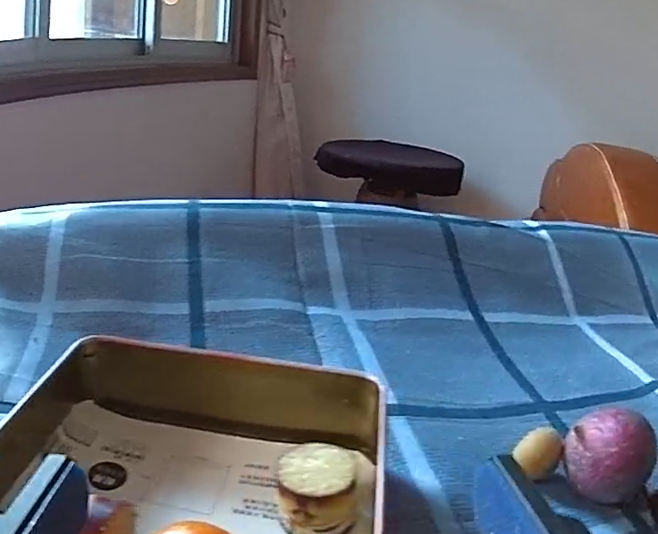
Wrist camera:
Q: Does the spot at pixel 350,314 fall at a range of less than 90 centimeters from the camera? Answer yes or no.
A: Yes.
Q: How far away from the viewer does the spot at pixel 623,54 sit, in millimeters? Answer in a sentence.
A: From the lens, the spot at pixel 623,54 is about 2107 millimeters away.
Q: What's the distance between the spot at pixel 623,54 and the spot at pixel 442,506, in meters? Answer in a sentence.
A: The distance separating the spot at pixel 623,54 and the spot at pixel 442,506 is roughly 2.538 meters.
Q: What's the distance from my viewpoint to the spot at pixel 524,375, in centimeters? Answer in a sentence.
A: The spot at pixel 524,375 is at a depth of 34.8 centimeters.
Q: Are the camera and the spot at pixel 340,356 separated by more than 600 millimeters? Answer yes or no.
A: No.
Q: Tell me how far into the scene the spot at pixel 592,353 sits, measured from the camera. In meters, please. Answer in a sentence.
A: The camera is separated from the spot at pixel 592,353 by 0.382 meters.
